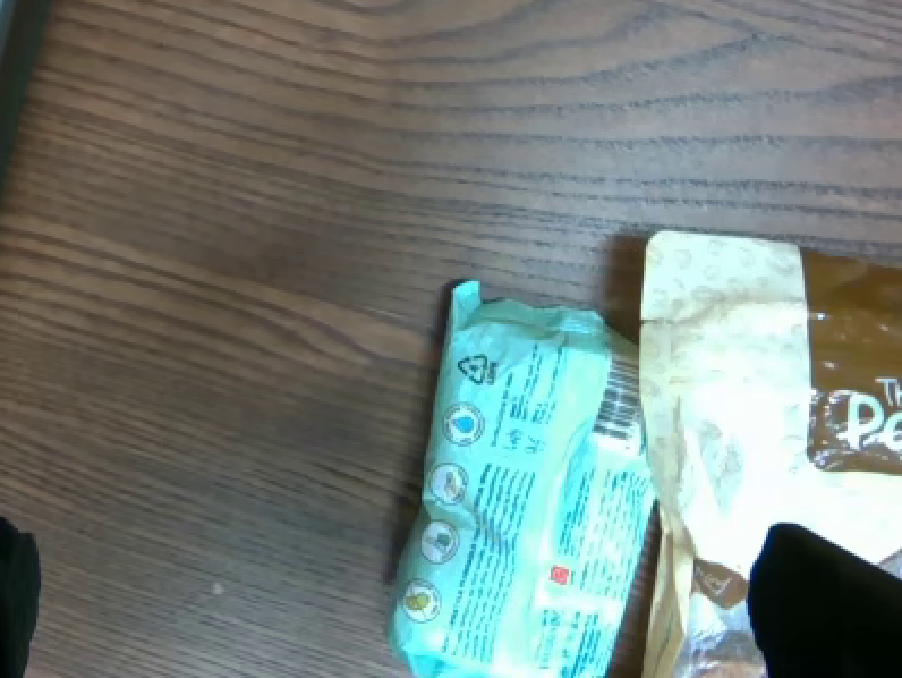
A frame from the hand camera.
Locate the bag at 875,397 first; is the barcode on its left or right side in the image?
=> left
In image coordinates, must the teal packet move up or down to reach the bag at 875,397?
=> up
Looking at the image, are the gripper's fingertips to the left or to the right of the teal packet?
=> left
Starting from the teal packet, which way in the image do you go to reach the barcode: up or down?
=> up
